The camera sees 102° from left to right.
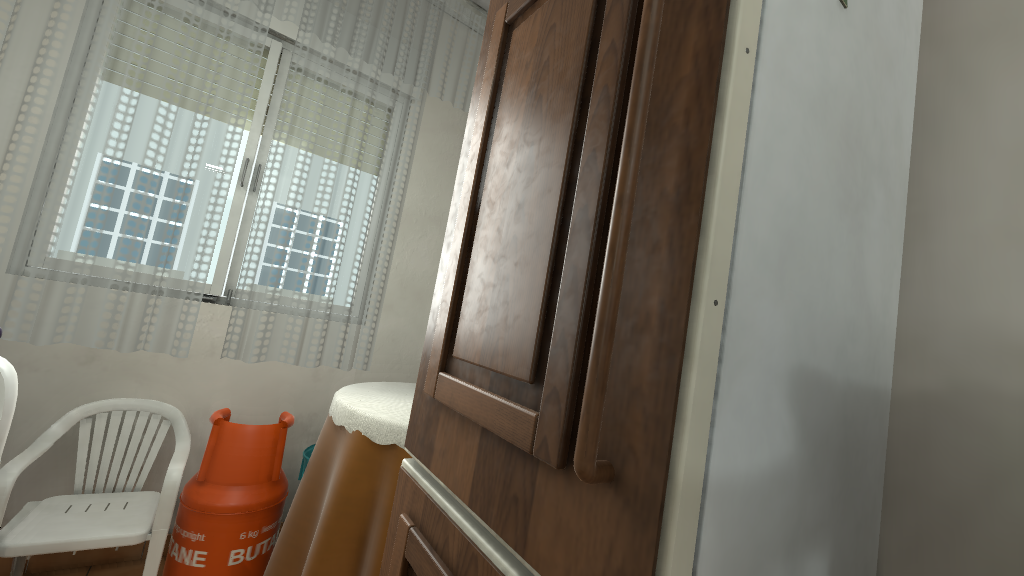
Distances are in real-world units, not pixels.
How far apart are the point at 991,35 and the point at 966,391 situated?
2.139 feet

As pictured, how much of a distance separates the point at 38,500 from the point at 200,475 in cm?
54.7

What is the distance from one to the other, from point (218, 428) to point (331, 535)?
1.844 feet

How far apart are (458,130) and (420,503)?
180.2 cm

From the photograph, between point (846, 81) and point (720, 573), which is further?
point (846, 81)

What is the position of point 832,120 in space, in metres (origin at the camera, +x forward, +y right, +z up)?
(0.548, 0.423, 0.221)

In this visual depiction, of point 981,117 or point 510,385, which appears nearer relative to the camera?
point 510,385

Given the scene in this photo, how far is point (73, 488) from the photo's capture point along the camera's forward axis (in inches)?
52.78

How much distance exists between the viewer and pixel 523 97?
2.308 ft

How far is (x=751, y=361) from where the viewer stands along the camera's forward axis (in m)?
0.437

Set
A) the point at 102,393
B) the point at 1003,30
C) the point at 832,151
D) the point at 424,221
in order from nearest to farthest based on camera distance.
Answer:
the point at 832,151, the point at 1003,30, the point at 102,393, the point at 424,221

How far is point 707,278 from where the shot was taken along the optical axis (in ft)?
1.276

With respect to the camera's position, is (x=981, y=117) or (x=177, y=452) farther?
(x=177, y=452)

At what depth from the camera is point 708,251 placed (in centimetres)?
39.2

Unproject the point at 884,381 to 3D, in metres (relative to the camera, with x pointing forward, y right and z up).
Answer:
(0.690, 0.619, -0.155)

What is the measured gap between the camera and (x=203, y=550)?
1.210 m

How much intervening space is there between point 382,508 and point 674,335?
3.024ft

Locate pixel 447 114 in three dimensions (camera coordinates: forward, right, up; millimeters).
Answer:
(2060, -320, 861)

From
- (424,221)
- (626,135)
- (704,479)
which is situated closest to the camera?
(704,479)

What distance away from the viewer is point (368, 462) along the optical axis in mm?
1057

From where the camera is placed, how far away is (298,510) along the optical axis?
1158mm

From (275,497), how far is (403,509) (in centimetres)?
81.7

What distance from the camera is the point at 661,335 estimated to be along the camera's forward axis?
0.407m
